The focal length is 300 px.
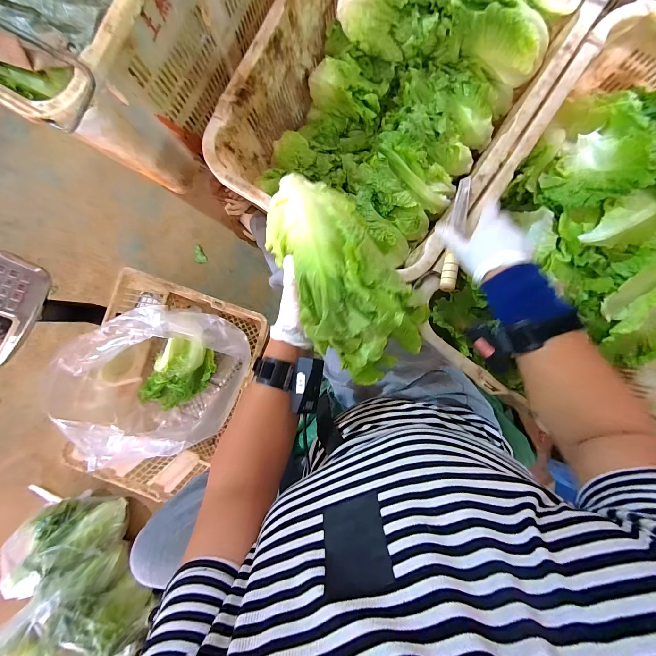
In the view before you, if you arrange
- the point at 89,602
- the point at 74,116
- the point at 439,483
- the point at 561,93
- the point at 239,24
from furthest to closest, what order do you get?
the point at 89,602, the point at 239,24, the point at 561,93, the point at 74,116, the point at 439,483

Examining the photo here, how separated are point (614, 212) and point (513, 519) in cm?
57.7

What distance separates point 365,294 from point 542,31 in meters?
0.657

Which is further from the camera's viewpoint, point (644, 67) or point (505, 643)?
point (644, 67)

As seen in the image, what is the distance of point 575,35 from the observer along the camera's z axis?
509 millimetres

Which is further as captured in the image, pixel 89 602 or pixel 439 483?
pixel 89 602

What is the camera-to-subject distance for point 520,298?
0.346 m

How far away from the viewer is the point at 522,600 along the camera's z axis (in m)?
0.153

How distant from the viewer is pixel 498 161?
0.517 meters

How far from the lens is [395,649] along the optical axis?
0.162 meters

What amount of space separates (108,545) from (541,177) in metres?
1.386

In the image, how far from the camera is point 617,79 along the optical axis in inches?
23.54

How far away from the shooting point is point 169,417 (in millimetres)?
818

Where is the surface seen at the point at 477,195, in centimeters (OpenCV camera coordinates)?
(25.6, -22.7, 51.6)

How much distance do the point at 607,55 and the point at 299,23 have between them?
1.945ft

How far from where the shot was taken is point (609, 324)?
22.01 inches

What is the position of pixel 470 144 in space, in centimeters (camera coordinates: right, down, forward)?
(31.5, -40.4, 66.4)

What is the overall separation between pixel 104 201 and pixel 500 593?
133.7 cm

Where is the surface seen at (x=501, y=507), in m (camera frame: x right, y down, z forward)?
(0.116, 0.120, 0.201)

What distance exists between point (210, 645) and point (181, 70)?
0.781 meters

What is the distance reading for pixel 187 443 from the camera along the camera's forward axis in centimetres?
58.7

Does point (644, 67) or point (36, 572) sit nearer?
point (644, 67)

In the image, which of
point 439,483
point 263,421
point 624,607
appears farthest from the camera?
point 263,421
